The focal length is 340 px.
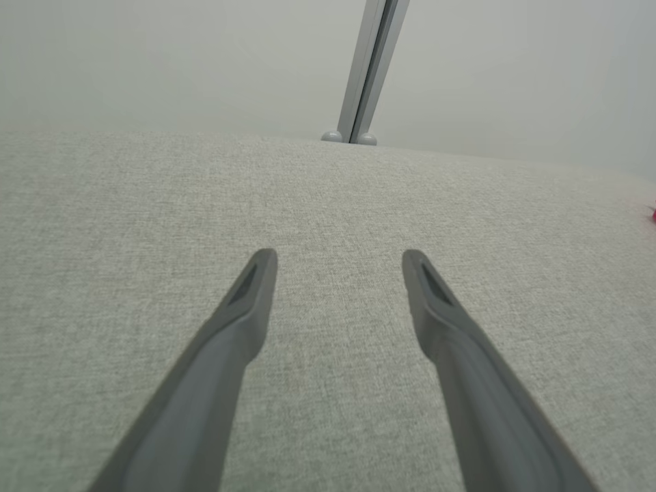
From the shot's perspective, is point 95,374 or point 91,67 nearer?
point 95,374

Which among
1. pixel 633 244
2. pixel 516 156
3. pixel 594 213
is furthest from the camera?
pixel 516 156

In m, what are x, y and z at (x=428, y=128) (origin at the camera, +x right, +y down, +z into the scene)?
(0.196, -0.229, 0.631)

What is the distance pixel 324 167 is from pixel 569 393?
0.696 ft

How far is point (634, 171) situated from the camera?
0.79 metres

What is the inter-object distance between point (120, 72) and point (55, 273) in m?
0.45

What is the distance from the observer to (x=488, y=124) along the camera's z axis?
64.1cm

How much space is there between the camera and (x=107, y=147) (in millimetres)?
242

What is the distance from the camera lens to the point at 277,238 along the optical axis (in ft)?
0.63

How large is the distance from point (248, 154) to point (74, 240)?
13.3 centimetres

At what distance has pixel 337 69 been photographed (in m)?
0.52

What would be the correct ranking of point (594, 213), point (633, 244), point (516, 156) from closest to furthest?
point (633, 244), point (594, 213), point (516, 156)

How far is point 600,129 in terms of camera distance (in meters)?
0.69

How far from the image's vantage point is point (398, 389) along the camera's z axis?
0.460 feet

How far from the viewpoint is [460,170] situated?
31.4 cm

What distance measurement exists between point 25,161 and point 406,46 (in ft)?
1.68

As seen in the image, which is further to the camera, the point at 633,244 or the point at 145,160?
the point at 633,244

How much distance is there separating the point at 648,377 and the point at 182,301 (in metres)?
0.24

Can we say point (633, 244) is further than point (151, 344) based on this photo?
Yes

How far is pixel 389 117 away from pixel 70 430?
605 millimetres

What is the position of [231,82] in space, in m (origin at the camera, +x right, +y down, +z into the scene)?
(-0.146, -0.250, 0.512)

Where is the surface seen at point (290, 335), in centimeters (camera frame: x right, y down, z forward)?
(-1.6, 3.9, 15.0)

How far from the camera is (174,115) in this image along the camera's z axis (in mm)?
536
